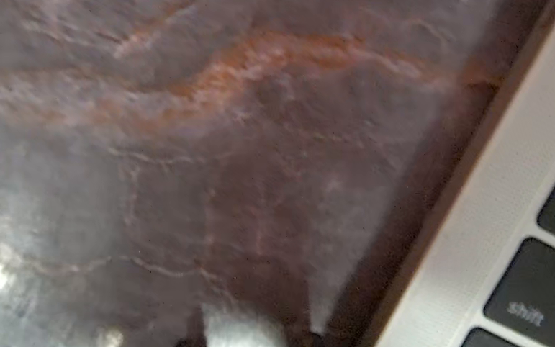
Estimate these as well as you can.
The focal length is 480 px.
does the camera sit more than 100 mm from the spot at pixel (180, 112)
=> no
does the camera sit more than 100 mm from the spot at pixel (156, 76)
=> no
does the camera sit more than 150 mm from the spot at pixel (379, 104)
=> no
